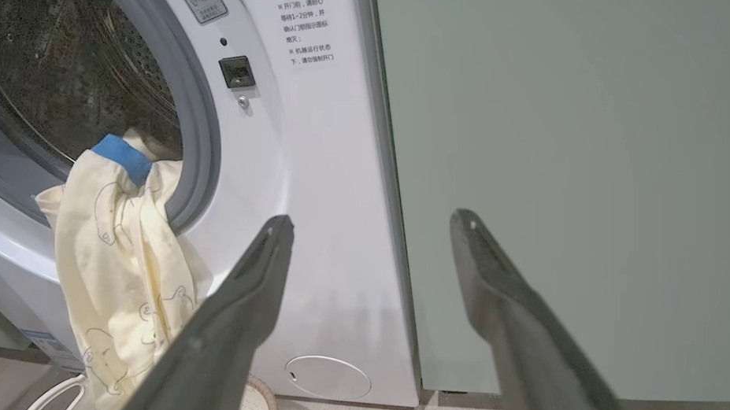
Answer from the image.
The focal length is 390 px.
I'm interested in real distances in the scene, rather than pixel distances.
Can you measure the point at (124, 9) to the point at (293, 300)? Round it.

~12 inches.

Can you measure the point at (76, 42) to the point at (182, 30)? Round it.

~18 inches.

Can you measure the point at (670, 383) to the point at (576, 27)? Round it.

~16 inches.

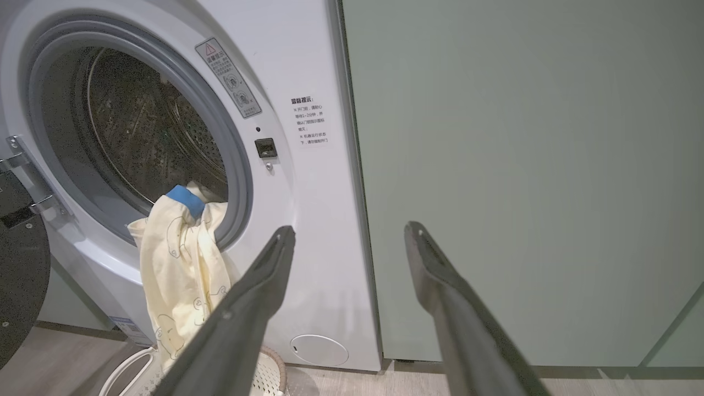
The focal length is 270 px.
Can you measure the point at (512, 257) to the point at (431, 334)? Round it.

~8 inches.

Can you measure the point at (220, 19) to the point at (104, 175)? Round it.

~16 inches.

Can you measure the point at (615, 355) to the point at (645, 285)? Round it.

~6 inches.

